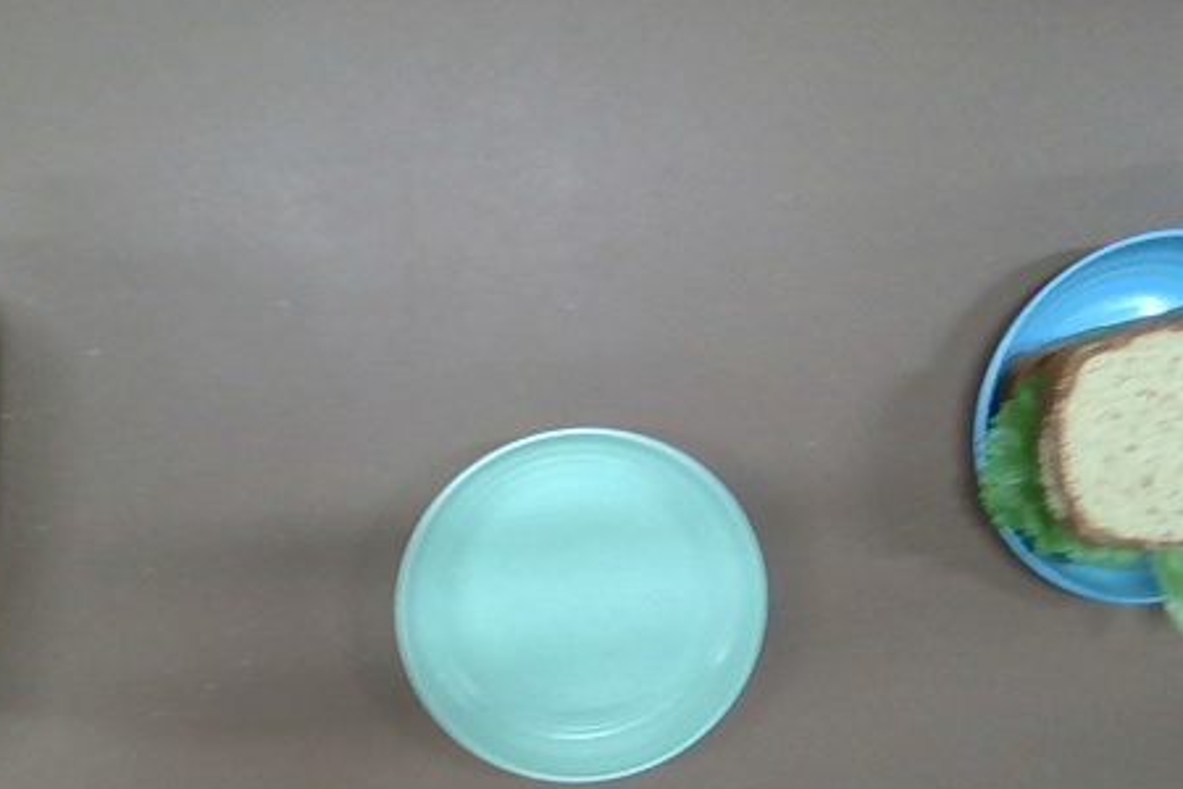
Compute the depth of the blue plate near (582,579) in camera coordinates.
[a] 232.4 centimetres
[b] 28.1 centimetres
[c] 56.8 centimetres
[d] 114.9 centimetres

c

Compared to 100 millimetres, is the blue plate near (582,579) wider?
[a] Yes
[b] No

a

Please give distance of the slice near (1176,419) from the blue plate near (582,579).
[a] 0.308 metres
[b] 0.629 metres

a

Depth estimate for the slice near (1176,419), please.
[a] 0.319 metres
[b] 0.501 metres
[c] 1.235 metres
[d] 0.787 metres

b

